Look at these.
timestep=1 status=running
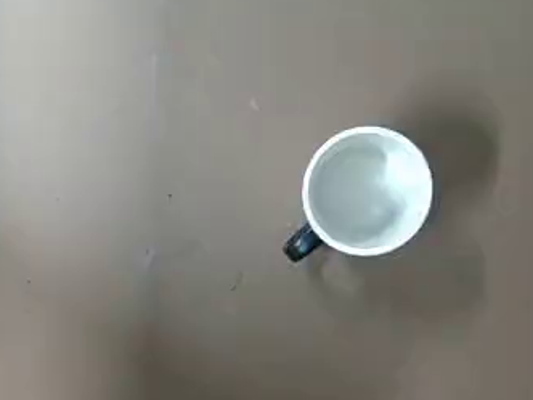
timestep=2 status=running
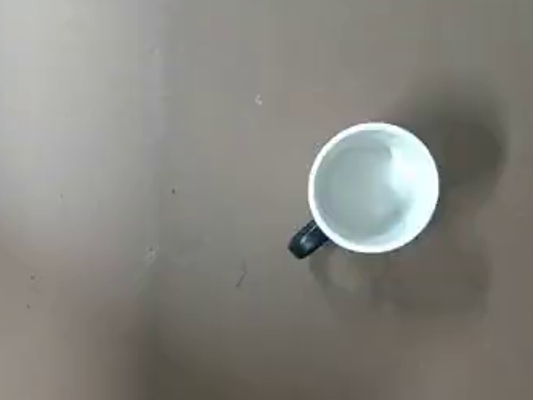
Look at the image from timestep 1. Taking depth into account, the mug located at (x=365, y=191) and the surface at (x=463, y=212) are eighty-six millimetres apart.
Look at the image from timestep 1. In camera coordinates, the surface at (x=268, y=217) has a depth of five hundred fifty-five millimetres.
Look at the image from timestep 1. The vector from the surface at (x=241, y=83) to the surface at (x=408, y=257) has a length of two hundred ten millimetres.
